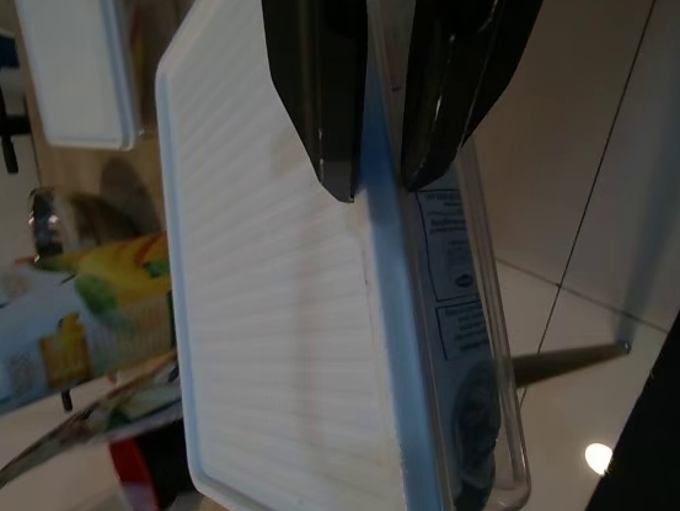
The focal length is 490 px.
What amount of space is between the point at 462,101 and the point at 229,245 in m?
0.133

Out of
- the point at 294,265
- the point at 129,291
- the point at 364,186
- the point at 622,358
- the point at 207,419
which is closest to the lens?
the point at 364,186

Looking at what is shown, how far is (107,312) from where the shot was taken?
315mm

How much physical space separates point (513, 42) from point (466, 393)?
82 mm

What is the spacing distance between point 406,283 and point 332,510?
8.0 centimetres

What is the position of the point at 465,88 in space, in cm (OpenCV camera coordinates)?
(1.8, -2.4, 7.2)

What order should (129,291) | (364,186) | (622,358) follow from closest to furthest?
(364,186) → (129,291) → (622,358)

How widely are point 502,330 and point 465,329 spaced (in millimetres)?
14

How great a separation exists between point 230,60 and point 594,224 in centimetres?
83.1

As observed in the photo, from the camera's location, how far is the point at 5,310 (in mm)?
289

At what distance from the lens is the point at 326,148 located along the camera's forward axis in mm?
85

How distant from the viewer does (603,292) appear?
0.856 metres

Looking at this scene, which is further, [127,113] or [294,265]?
[127,113]

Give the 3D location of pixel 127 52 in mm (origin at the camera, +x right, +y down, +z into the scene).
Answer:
(-132, -126, 298)

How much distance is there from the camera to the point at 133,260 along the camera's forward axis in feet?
1.119

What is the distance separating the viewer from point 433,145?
85 millimetres

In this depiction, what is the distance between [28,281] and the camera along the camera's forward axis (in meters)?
0.309

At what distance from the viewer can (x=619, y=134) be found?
81.9 cm

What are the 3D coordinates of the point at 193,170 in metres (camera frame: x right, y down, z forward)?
(-0.066, -0.038, 0.217)

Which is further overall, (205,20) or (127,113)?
(127,113)

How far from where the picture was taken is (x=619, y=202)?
2.715 ft

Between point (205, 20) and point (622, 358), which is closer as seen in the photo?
point (205, 20)

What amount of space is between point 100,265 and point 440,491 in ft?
0.968
